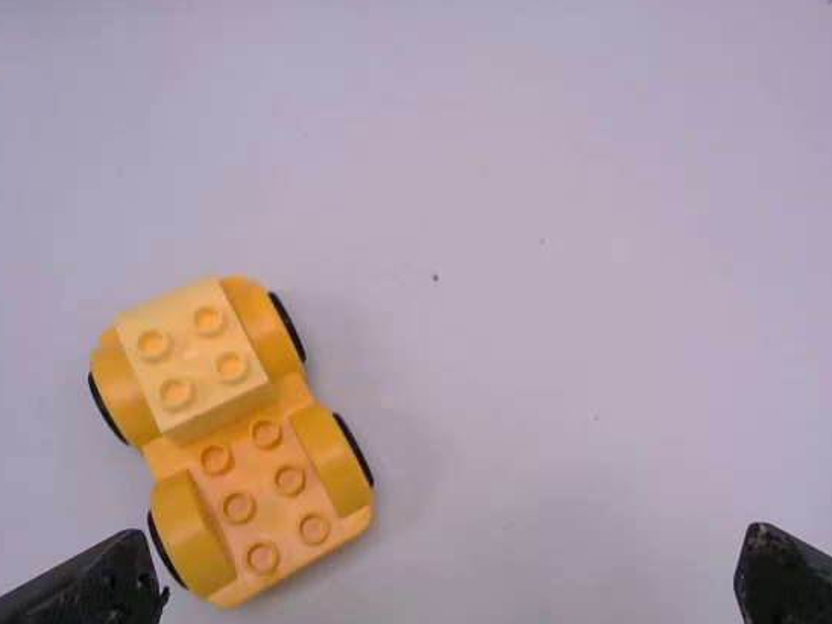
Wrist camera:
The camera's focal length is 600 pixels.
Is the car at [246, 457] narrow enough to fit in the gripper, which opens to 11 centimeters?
yes
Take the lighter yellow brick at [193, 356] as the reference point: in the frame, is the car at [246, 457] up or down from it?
down
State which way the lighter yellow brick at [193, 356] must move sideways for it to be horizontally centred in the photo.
right
